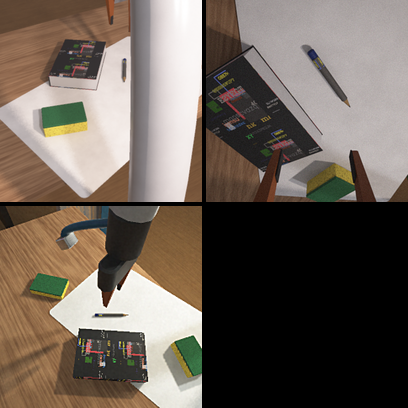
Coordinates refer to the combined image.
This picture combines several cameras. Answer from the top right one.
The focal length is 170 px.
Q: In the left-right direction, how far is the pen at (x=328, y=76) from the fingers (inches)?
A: right: 0.5
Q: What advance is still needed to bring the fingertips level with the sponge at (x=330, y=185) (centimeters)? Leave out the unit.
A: 8.8
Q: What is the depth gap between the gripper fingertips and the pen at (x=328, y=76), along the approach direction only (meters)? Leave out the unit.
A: 0.117
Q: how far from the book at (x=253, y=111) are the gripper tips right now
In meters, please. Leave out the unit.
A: 0.130
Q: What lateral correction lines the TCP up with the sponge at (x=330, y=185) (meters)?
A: right: 0.023
